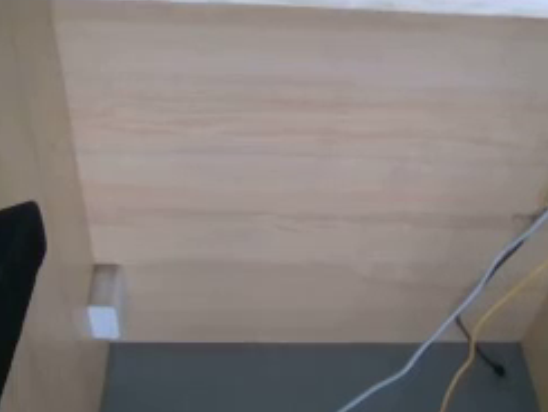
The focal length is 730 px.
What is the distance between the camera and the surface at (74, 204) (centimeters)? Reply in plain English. 95.3 centimeters or so.
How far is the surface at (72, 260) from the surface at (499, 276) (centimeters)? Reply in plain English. Roughly 64.8 centimeters in a straight line.
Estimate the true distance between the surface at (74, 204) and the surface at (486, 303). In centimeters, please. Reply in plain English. The distance is about 67.2 centimeters.
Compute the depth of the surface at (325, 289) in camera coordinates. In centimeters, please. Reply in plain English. The surface at (325, 289) sits about 117.7 centimeters away.
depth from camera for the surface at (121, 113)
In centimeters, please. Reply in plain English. The depth is 92.2 centimeters.
